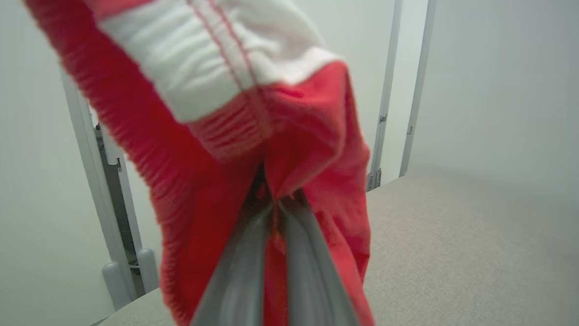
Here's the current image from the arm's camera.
Pixel (493, 76) has a depth from the camera of 76.2 centimeters.
In camera coordinates, pixel (159, 306) has a depth of 36.1 centimeters.
The distance from pixel (493, 76) to pixel (159, 306) is 106.5 centimeters.
Comparing pixel (127, 312) with pixel (365, 93), the nearer to the camera is pixel (127, 312).
The real-world distance between pixel (56, 118) and pixel (443, 276) is approximately 75.5 centimeters.
The camera sees pixel (25, 152) at a depth of 40.4 centimeters.
The distance from the camera to pixel (56, 118) comes out to 42.1 centimeters.
The range from the camera to pixel (443, 276) is 41.0 centimeters.
